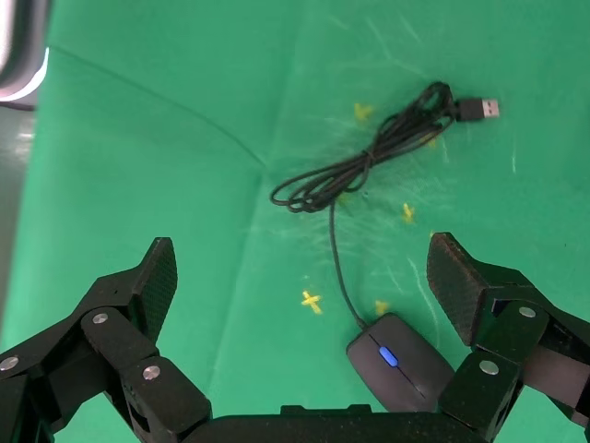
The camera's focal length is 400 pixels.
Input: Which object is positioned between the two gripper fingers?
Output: The computer mouse.
Input: How far into the scene is point (383, 381), counting from the camera (mm)? Tell me briefly.
Output: It's about 316 mm away.
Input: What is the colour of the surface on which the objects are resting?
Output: Green.
Input: Going by depth from the camera, is point (569, 286) the nearer one relative to point (133, 194)? Write 1 for yes and 0 for no.
Output: 0
Input: How much distance separates the camera from the mouse at (397, 360) (mm)? Tell me briefly.
Output: Maybe 314 mm.
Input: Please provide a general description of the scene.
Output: A black wired computer mouse with a blue scroll wheel lies on a green surface marked with several small yellow crosses. Its cable is gathered into a bundle and ends in a USB connector. Two black gripper fingers extend into view from the bottom corners of the photo.
Input: Which object lies further away from the lens, point (126, 341) or point (185, 183)? Tell me briefly.
Output: Point (185, 183), by depth.
